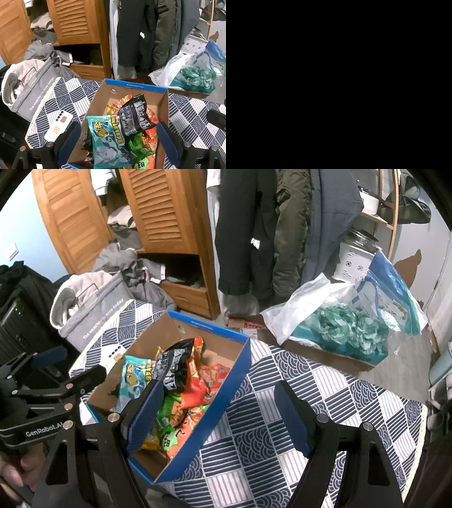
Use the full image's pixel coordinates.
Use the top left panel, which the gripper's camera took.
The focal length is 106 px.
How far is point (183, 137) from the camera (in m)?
0.32
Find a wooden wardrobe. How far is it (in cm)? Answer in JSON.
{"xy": [70, 9], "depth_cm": 47.2}
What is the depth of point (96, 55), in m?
0.98
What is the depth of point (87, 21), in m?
0.54
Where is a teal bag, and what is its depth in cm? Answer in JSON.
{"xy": [107, 141], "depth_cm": 25.2}
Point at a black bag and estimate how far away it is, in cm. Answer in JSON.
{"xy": [135, 115], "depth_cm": 25.8}
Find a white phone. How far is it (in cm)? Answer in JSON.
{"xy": [59, 127], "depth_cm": 37.4}
